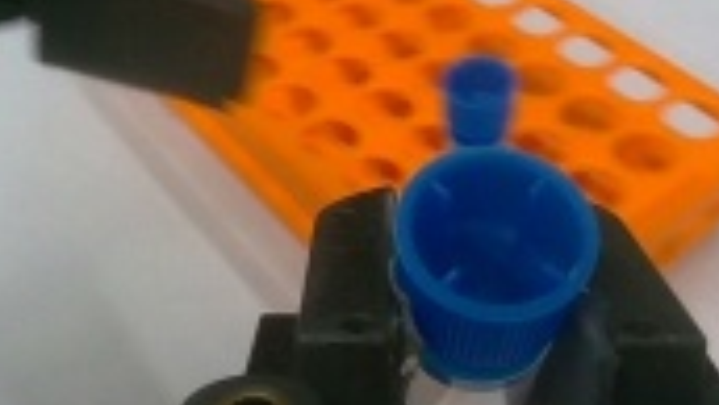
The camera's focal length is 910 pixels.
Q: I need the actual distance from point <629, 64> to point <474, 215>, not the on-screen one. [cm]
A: 23.0 centimeters
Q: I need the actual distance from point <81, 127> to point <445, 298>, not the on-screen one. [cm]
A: 31.1 centimeters
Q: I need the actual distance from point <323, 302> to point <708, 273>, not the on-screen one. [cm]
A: 24.8 centimeters
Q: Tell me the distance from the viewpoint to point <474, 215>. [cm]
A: 8.6 centimeters
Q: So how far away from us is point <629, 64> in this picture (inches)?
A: 11.7 inches
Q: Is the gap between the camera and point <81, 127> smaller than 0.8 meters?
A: yes
